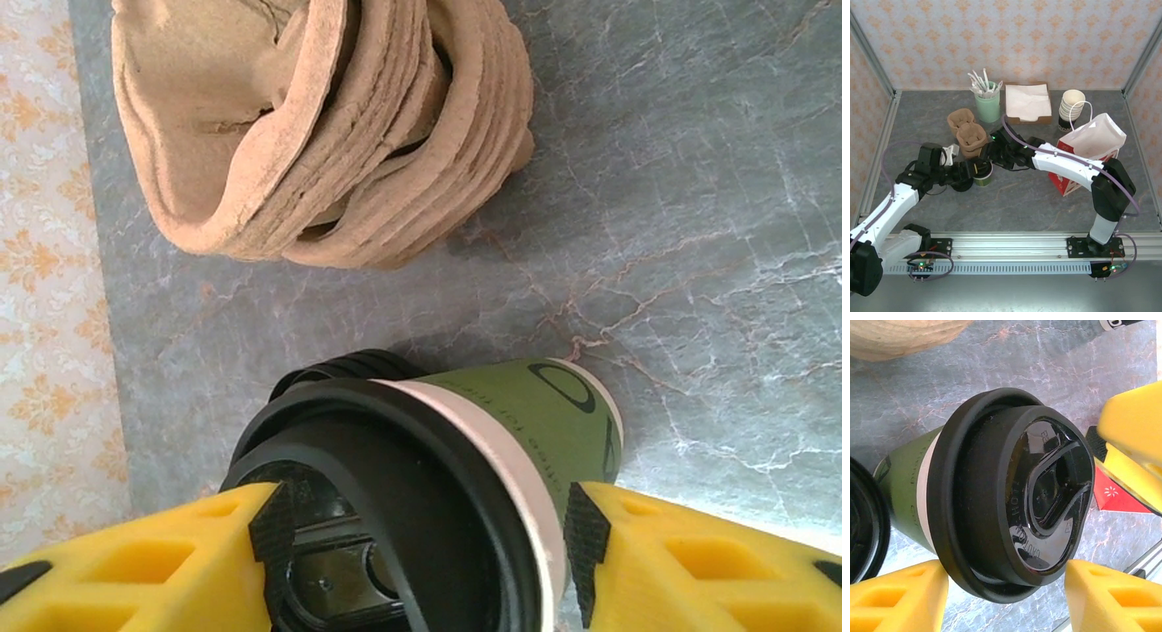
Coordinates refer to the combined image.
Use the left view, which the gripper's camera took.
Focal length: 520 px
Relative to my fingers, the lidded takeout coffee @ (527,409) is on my right.
